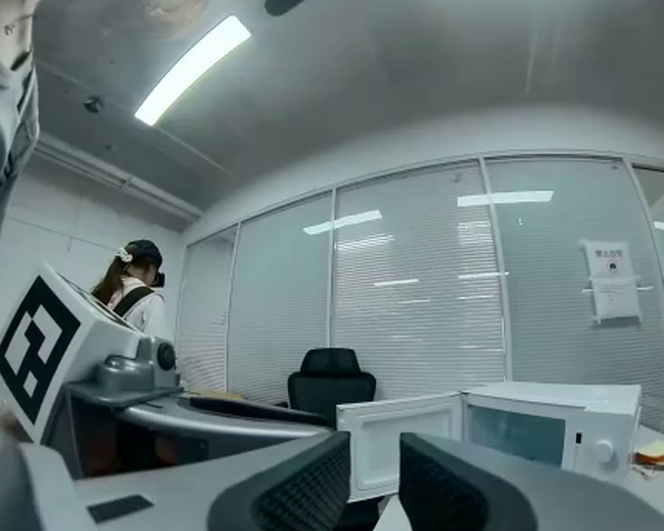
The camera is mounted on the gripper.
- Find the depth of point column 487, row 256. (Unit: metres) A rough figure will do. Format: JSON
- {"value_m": 1.1}
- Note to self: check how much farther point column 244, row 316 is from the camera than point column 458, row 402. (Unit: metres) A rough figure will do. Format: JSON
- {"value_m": 1.4}
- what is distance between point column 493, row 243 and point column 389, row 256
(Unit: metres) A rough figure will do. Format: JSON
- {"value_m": 0.6}
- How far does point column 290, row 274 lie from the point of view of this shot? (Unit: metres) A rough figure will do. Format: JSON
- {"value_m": 1.8}
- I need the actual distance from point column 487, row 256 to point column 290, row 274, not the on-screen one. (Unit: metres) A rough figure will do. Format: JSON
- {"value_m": 1.4}
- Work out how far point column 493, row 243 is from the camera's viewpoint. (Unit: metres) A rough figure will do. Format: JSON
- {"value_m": 1.1}
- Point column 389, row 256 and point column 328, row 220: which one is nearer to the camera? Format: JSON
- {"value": "point column 389, row 256"}
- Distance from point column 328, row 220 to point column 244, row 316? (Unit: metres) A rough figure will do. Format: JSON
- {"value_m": 1.0}
